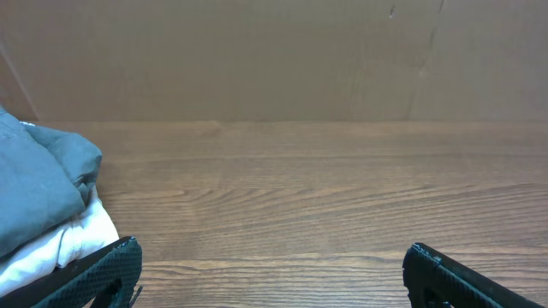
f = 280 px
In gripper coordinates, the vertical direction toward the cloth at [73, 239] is down.
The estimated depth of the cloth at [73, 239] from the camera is 10.6 inches.
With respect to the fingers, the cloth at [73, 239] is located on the left.
